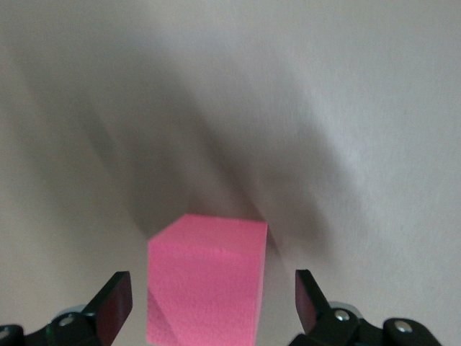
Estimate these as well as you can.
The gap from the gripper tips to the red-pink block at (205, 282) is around 27 millimetres.
